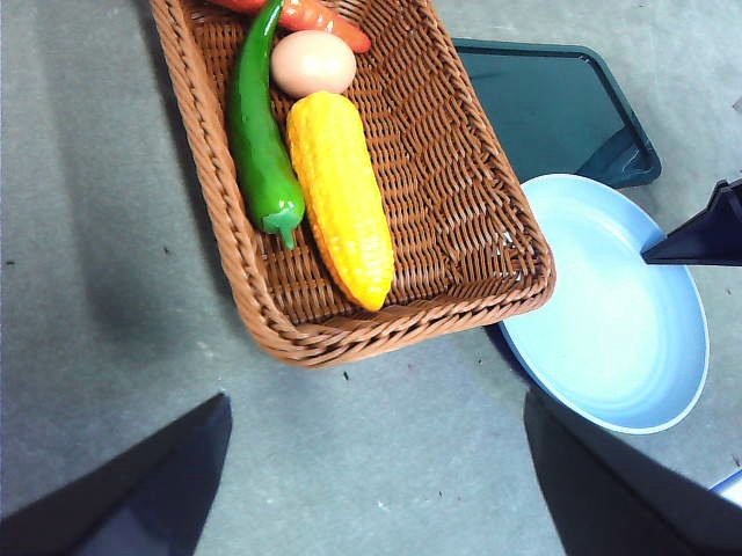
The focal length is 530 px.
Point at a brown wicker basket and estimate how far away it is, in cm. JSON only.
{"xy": [475, 265], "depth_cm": 35.6}
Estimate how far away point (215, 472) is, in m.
0.111
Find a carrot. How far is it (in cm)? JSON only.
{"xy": [320, 22], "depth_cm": 36.8}
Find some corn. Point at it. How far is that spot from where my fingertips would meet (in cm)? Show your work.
Where the fingertips would meet: at (383, 405), depth ≈ 12.3 cm
Corn: at (331, 159), depth ≈ 30.4 cm
Ahead = object depth - fingertip depth = 30.4 - 12.3 = 18.1 cm
Right of the fingertips ≈ -2.9 cm
Down from the fingertips ≈ -9.9 cm
Total distance = √(ahead² + right² + down²) = √(18.1² + (-2.9)² + (-9.9)²) = 20.8 cm
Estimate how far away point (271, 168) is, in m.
0.300
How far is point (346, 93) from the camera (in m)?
0.393
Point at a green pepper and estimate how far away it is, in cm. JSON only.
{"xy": [269, 184], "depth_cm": 29.4}
